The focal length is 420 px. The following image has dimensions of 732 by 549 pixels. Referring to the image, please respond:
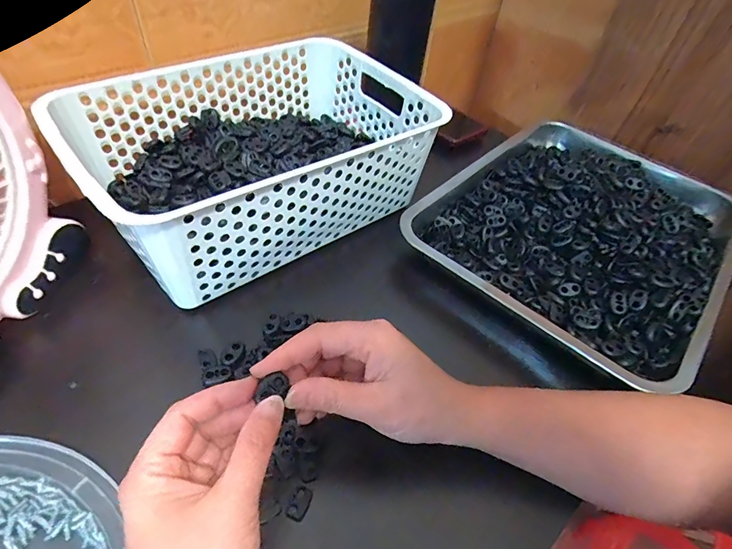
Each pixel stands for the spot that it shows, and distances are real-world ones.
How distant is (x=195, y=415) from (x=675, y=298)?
42.0cm

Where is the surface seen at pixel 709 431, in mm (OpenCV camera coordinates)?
(228, 104, 280)

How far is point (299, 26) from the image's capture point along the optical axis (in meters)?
0.570

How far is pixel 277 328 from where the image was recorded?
13.71 inches

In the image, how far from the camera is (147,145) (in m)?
0.446

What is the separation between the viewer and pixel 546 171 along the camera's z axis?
0.498m

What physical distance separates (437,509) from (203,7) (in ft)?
1.804

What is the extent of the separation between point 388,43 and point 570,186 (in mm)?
282

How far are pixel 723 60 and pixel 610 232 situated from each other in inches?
14.38

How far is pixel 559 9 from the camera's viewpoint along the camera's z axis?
84.1 cm

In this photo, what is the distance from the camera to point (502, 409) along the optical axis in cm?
26.8

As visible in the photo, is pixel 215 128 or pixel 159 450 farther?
pixel 215 128

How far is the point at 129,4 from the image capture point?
0.415m

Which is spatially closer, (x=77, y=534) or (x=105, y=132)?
(x=77, y=534)

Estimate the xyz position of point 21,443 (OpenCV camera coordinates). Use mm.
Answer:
(-215, 106, 263)

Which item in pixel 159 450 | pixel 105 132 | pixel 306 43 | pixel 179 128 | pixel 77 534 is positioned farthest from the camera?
pixel 306 43

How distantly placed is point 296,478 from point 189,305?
16.8 cm

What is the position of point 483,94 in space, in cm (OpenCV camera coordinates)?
(28.3, -43.5, 102.2)

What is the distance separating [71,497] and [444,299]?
322 mm

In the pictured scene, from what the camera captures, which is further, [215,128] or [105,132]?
[215,128]

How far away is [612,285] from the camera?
15.81 inches

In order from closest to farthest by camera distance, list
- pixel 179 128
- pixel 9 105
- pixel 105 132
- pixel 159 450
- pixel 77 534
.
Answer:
pixel 159 450 → pixel 77 534 → pixel 9 105 → pixel 105 132 → pixel 179 128

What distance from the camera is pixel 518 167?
1.719ft
